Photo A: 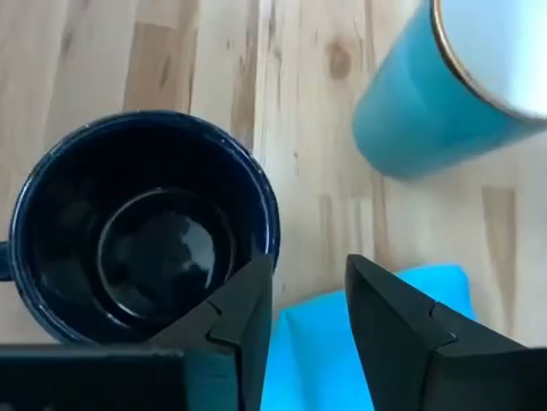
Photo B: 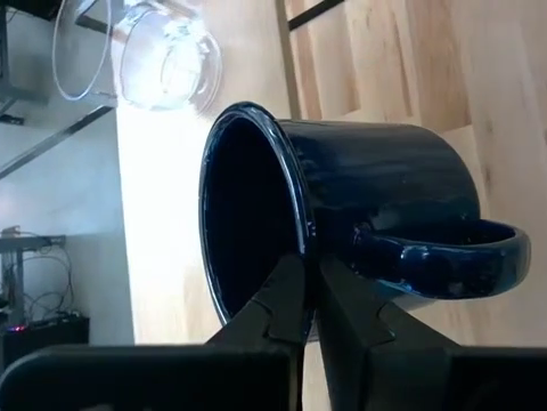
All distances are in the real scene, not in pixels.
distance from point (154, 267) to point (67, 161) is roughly 2.81 m
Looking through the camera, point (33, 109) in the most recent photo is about 3.10 m away.
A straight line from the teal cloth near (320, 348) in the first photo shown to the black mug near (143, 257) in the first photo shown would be 0.11 m long.
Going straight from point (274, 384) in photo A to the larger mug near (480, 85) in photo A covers 0.18 m.
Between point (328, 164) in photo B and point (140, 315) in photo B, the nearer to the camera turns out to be point (328, 164) in photo B.
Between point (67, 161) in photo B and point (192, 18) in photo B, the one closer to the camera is point (192, 18) in photo B.
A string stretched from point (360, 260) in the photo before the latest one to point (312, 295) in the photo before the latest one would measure 0.15 m.
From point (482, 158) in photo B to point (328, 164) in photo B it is 0.22 m.
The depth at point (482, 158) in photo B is 0.28 m.
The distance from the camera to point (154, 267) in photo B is 0.29 m.
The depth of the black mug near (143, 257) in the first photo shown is 0.19 m.
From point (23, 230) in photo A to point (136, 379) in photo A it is 0.13 m.
